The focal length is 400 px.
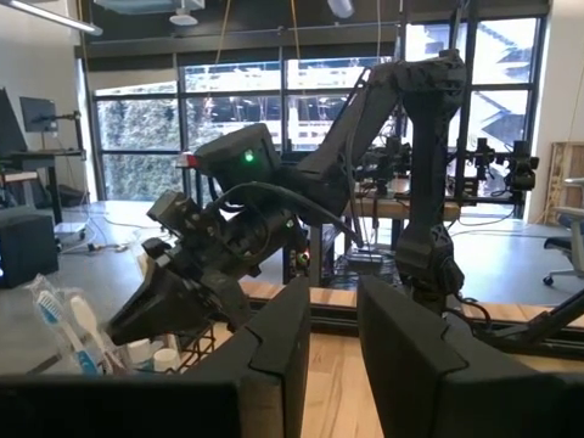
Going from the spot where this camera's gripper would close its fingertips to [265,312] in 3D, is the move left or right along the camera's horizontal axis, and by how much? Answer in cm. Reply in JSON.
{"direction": "left", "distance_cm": 1.8}

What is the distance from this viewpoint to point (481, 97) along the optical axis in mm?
3969

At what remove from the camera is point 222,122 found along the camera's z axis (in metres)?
4.860

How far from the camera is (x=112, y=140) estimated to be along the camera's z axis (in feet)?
17.365

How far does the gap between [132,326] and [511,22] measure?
4.603 meters

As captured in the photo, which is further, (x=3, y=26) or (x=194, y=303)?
(x=3, y=26)

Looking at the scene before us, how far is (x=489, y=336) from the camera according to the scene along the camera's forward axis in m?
0.577

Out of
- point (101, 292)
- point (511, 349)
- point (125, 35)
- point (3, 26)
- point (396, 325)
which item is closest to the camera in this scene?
point (396, 325)

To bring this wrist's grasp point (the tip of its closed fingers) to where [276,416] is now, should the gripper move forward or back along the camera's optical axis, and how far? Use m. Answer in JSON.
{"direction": "back", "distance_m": 0.061}

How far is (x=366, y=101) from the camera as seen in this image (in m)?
0.479

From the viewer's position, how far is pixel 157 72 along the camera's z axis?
4.956 m

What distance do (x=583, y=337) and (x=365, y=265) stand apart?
2.388 metres

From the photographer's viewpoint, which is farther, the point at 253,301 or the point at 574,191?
the point at 574,191

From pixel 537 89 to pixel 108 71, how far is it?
4997mm

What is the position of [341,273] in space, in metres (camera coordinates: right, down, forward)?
(0.358, 0.393, 2.854)

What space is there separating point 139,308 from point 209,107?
189.62 inches

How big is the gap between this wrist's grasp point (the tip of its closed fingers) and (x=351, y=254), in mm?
3032

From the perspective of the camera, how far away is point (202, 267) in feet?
1.195

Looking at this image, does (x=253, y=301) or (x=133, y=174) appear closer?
(x=253, y=301)

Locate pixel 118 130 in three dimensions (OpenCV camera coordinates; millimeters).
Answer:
(-2290, -1165, 5242)

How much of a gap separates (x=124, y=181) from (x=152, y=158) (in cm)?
56.5

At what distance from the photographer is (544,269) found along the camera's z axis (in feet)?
10.072

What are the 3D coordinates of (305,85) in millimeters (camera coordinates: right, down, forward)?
(160, -1522, 4510)

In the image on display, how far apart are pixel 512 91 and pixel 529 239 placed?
149.1 centimetres

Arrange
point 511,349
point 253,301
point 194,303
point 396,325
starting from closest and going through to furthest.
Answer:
point 396,325, point 194,303, point 511,349, point 253,301

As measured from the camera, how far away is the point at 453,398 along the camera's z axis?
0.054m

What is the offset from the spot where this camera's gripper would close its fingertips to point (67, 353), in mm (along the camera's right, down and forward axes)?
(-196, 90, 214)
